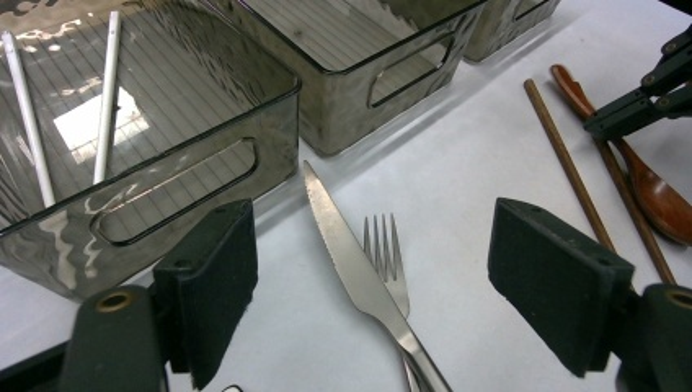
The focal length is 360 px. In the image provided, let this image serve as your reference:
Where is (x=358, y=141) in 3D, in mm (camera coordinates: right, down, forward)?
(9, -41, 264)

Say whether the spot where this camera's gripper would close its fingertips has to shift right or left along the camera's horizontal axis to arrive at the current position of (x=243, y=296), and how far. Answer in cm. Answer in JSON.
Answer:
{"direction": "left", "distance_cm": 3.6}

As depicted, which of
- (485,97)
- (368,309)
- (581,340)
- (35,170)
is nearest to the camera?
(581,340)

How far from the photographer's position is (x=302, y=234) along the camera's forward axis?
0.224 metres

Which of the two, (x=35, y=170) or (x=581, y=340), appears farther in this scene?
(x=35, y=170)

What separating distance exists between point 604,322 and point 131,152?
26.8cm

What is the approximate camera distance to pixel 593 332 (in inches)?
2.69

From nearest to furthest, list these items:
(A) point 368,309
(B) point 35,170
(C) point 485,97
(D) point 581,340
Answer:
(D) point 581,340
(A) point 368,309
(B) point 35,170
(C) point 485,97

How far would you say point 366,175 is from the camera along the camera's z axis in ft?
0.827

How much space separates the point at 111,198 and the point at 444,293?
0.180m

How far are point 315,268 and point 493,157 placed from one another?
0.531ft

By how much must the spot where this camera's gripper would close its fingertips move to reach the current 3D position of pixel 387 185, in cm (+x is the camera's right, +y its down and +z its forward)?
(2.0, -1.5, 13.6)

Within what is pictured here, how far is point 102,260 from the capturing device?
0.170 m

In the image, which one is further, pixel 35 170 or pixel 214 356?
pixel 35 170

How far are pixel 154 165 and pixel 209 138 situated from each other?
0.026 m

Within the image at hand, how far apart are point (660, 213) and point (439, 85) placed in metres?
0.181

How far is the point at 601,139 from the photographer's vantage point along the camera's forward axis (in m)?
0.280

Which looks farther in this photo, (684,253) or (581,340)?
(684,253)

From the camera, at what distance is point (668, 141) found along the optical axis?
0.300m

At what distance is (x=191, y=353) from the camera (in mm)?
68

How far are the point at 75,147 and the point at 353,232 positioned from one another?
19.8 centimetres

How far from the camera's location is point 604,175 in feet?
0.895

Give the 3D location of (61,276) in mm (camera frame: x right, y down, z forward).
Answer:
(-130, 37, 161)

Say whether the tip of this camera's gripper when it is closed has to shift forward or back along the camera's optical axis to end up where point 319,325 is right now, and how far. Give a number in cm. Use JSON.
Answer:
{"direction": "forward", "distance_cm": 8.3}

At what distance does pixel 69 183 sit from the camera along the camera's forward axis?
0.224m

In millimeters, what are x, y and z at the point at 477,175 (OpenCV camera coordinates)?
(97, -15, 261)

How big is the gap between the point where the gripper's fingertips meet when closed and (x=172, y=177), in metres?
0.104
